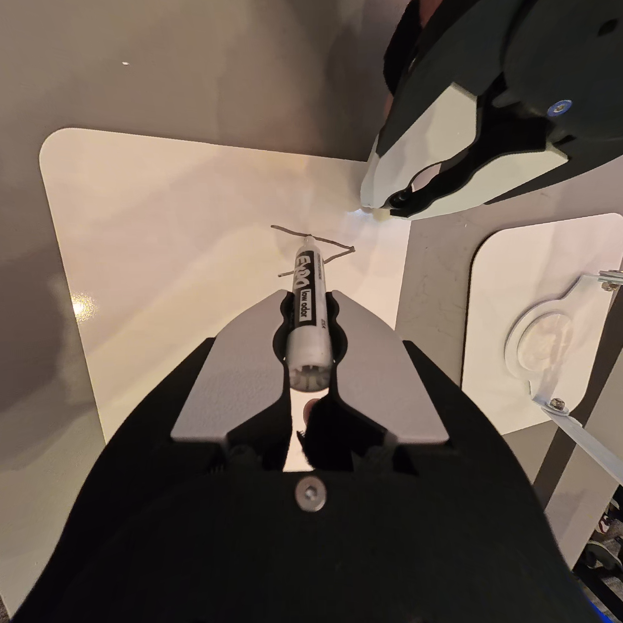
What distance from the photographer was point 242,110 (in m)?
0.156

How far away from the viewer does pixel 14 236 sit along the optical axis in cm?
14.9

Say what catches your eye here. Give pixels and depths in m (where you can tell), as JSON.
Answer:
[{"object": "whiteboard", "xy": [168, 236], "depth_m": 0.167}, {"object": "clear round plastic mount", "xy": [539, 340]}, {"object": "metal strip", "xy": [580, 435], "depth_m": 0.241}]

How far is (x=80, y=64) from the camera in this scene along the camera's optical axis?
135 mm

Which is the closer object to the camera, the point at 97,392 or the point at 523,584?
the point at 523,584

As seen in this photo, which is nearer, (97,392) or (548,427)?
(97,392)

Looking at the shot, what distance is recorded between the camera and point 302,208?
0.180 metres

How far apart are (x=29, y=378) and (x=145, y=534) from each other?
0.674 ft

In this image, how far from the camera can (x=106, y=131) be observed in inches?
5.70

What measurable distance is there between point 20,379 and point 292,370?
0.203 metres

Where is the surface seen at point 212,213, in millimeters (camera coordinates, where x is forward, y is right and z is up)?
(168, -64, 63)

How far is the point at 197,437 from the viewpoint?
0.063m

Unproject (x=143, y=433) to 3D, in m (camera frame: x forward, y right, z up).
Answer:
(0.063, -0.041, -0.029)

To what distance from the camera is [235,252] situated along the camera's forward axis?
17.9 cm

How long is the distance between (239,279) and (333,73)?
14.1 cm

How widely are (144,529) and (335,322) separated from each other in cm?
7.8

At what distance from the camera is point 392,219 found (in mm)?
196
